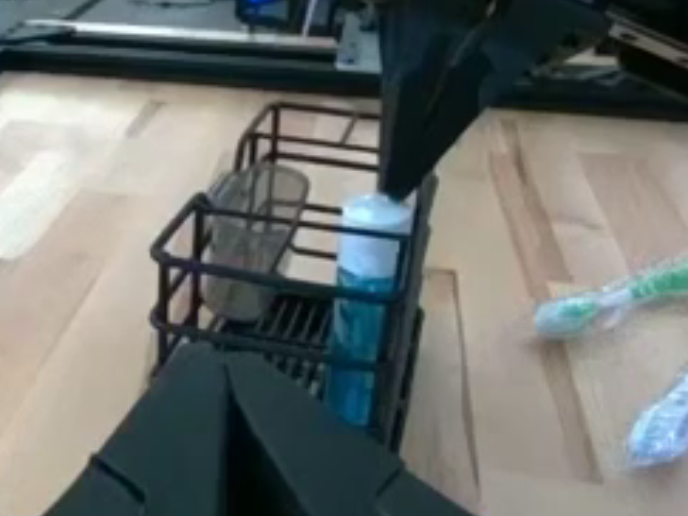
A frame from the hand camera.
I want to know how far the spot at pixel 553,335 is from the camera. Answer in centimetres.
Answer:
That's 48.6cm.
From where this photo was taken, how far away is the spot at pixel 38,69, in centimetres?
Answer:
The spot at pixel 38,69 sits about 76.1cm away.
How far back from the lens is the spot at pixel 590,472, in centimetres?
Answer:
I'd estimate 40.2cm.
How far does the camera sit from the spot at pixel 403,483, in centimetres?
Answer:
About 7.5cm.
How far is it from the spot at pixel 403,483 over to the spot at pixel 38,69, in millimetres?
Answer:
It comes to 758mm.
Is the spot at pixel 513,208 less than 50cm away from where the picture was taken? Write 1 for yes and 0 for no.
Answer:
0
